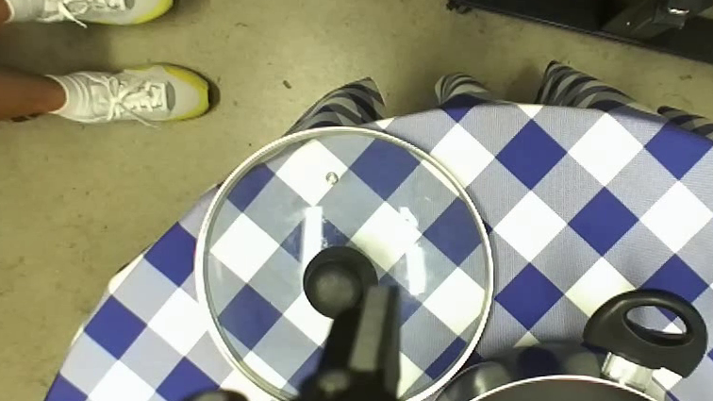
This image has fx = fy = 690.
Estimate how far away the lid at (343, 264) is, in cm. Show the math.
Real size ≈ 25.3 cm
Edges: (196, 259), (491, 270)
Size in the image = √((491 - 196)² + (270 - 259)²) = 295 px
Distance = focal length × real size / size in the image = 690 × 25.3 / 295 = 59.2 cm
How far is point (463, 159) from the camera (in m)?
0.566
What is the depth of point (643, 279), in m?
0.570
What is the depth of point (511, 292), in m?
0.578
